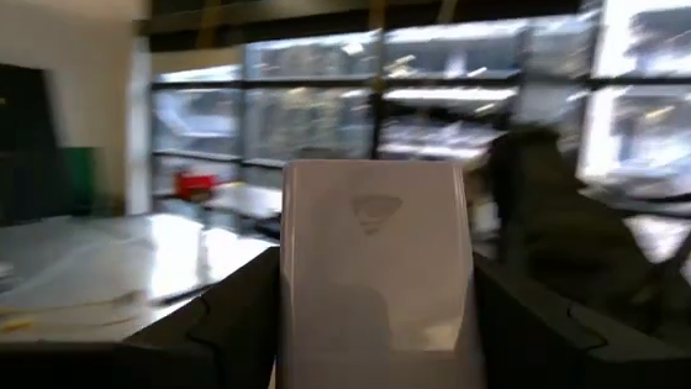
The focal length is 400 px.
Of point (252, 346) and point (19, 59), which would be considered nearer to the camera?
point (252, 346)

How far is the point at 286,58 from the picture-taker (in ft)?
12.557

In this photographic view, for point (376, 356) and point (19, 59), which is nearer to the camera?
point (376, 356)

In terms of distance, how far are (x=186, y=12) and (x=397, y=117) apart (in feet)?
13.148

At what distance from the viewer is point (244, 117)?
13.592ft

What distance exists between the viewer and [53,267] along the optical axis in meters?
3.119

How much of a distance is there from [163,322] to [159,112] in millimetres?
5274

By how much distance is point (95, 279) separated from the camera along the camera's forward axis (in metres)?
2.953

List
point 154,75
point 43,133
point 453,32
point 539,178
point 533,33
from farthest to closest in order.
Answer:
1. point 154,75
2. point 43,133
3. point 453,32
4. point 533,33
5. point 539,178

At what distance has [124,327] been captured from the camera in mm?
2336

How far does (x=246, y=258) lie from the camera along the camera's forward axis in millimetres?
3573

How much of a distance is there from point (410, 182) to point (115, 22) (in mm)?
5380

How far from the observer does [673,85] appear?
2.587 meters

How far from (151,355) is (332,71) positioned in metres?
3.751

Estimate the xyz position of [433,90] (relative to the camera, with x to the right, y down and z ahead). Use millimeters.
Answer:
(708, -834, 3239)

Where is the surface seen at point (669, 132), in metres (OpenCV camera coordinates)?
(2.087, -0.398, 2.616)

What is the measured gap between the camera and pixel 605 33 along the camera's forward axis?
2.707 metres

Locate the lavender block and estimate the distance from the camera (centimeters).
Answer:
(375, 278), 8.7 centimeters
